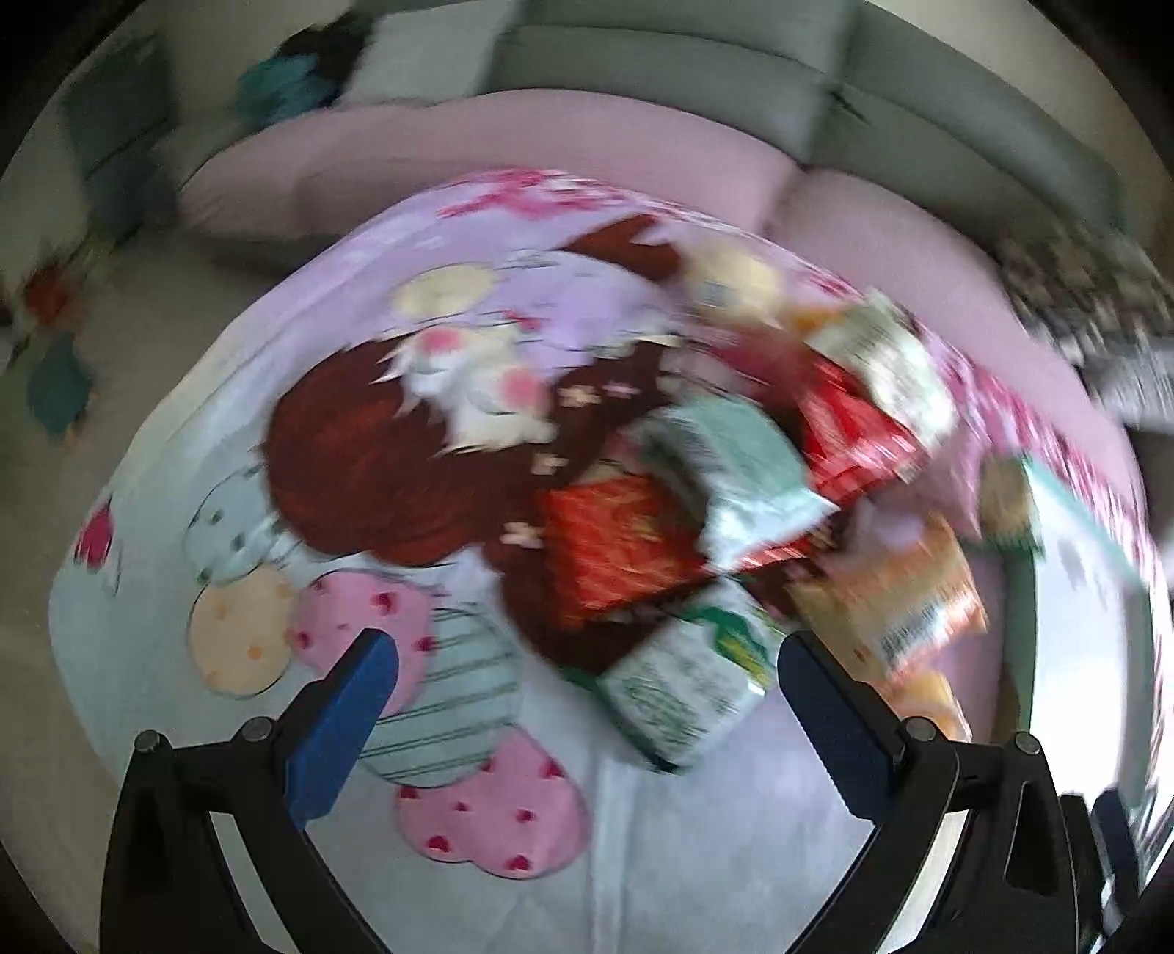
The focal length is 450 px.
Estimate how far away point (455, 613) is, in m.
0.154
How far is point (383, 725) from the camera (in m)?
0.131
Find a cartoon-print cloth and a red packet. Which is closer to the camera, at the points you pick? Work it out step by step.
Cartoon-print cloth: pixel (393, 385), depth ≈ 19.8 cm
Red packet: pixel (621, 541), depth ≈ 16.5 cm
Compare the depths: 16.5 < 19.8
Closer: red packet
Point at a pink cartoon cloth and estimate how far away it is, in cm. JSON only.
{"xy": [515, 820], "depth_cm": 12.1}
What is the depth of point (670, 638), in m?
0.145
